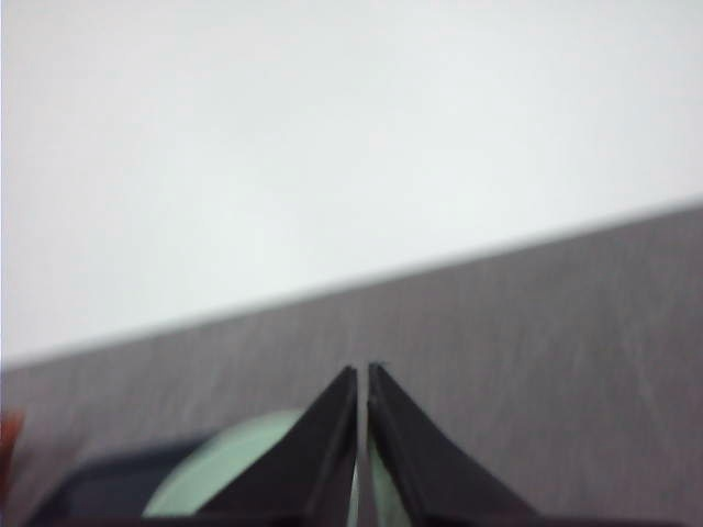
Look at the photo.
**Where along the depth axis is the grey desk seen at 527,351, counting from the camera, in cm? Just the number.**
44.6

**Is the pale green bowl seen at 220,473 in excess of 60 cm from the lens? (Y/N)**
N

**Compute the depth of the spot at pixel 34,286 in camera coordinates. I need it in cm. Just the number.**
77.1

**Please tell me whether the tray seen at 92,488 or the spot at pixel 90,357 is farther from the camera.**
spot at pixel 90,357

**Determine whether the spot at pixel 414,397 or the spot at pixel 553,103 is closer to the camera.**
spot at pixel 414,397

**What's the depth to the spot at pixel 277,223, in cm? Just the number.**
73.1

